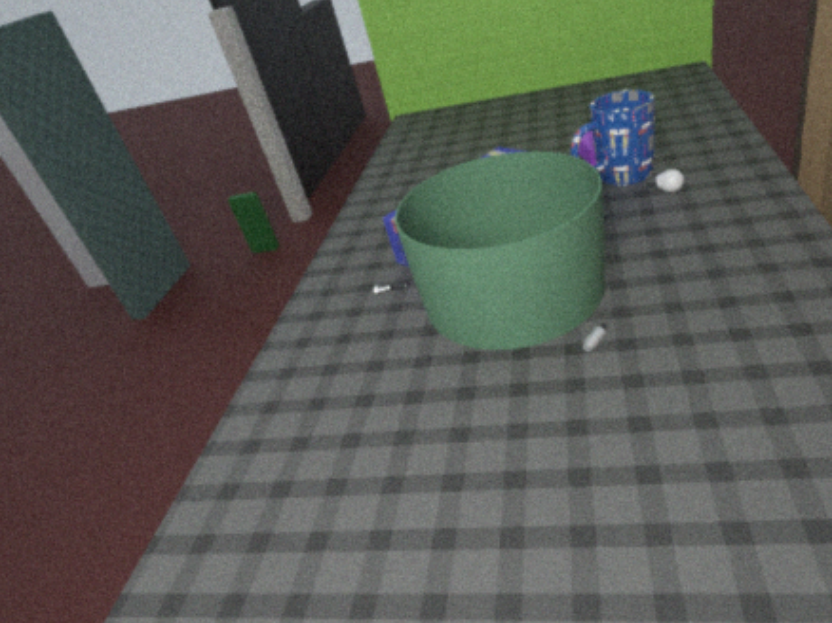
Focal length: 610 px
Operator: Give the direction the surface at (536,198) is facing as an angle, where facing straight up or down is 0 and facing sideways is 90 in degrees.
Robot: 88
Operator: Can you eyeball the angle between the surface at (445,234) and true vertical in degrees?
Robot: 3
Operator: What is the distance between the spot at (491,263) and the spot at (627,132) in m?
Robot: 0.350
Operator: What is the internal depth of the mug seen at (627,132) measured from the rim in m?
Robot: 0.092
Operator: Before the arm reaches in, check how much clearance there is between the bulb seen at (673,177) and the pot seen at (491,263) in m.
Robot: 0.148
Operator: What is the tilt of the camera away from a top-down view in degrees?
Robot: 56
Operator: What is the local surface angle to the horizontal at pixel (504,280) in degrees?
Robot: 89
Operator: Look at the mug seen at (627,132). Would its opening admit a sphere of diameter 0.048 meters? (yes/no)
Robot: yes
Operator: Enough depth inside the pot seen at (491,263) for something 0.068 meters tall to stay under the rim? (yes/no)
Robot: yes
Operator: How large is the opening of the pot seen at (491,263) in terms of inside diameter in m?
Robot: 0.199
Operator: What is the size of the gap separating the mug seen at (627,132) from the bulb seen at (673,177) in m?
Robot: 0.023
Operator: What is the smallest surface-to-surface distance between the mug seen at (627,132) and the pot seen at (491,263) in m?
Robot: 0.123
